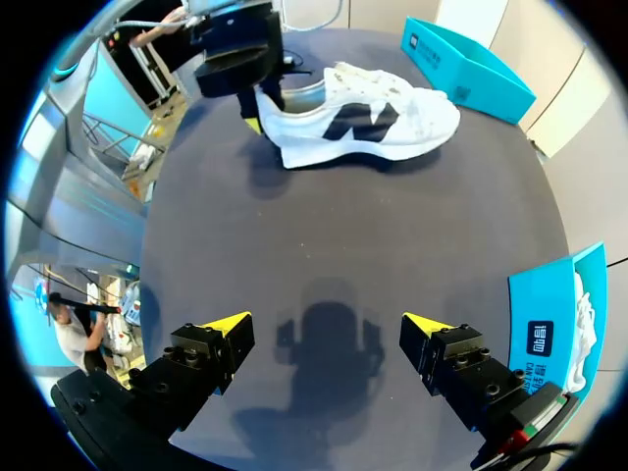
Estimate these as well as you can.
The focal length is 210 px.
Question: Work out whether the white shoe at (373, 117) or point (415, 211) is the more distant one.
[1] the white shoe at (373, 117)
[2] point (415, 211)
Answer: [2]

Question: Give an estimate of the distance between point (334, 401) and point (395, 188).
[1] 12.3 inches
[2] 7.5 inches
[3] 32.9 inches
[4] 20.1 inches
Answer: [1]

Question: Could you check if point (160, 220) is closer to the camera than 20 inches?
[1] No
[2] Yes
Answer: [2]

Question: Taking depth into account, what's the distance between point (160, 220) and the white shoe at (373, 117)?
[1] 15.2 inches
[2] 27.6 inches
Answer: [1]

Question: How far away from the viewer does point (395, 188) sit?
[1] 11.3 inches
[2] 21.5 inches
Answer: [1]

